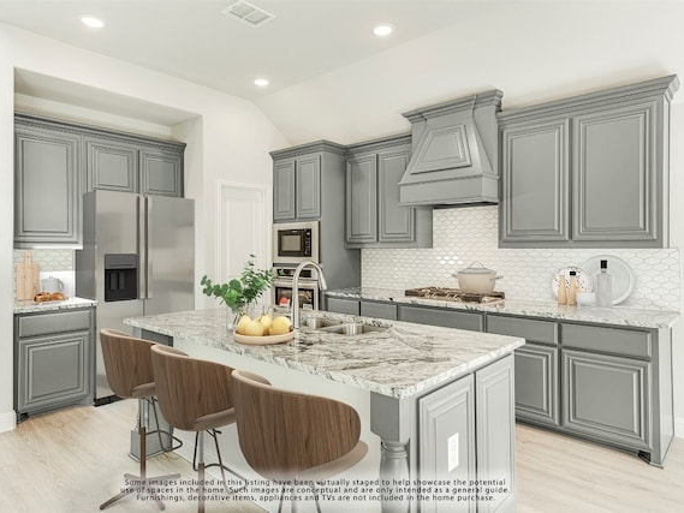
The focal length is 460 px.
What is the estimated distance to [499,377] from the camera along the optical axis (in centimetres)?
219

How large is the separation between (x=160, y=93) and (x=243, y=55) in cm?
103

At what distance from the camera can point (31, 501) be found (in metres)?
2.51

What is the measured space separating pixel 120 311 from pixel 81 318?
32 centimetres

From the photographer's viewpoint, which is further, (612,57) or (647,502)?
(612,57)

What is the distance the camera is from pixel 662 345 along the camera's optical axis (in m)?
2.92

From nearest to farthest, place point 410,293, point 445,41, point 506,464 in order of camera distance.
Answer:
point 506,464 → point 445,41 → point 410,293

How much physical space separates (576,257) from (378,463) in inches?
106

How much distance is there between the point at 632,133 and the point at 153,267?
4.17 meters

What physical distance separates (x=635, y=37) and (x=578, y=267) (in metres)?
1.71

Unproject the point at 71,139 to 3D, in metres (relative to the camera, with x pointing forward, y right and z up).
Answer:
(4.23, -2.51, 1.08)

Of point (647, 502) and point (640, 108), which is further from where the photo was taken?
point (640, 108)

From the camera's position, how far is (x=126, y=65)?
14.1 feet

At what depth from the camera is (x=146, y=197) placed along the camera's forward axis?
4.38 m

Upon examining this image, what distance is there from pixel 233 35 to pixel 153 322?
8.00 ft

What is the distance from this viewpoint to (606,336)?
304 cm

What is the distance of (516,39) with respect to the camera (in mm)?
3431

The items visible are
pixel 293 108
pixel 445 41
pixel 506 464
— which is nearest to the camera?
pixel 506 464

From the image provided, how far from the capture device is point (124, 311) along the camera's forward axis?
4208mm

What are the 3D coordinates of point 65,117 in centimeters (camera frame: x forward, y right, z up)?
(453, -275, 139)

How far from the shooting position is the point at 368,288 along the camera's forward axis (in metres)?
5.20

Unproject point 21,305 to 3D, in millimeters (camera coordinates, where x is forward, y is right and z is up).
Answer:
(3696, -2602, -400)

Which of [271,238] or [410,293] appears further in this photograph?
[271,238]
